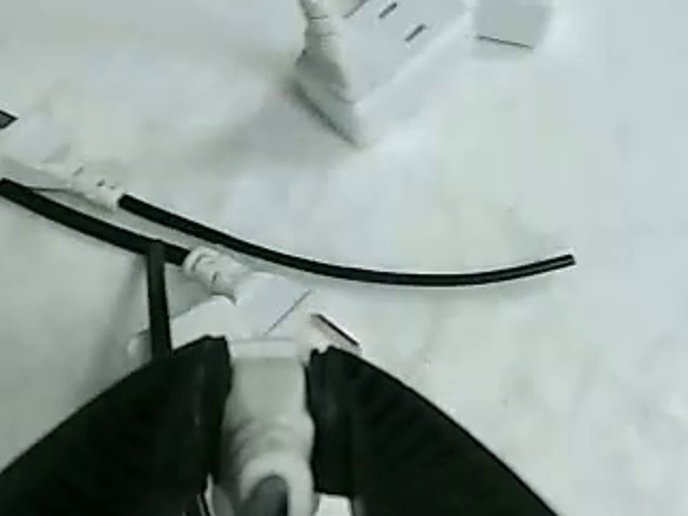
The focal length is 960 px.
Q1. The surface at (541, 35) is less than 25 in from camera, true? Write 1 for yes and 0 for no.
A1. 1

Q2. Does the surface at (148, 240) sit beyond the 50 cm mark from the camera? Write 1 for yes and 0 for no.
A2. 0

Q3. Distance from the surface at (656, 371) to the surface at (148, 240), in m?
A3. 0.137 m.

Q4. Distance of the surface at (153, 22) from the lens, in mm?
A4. 305 mm.

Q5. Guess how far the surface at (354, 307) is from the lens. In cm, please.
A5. 25.7 cm.

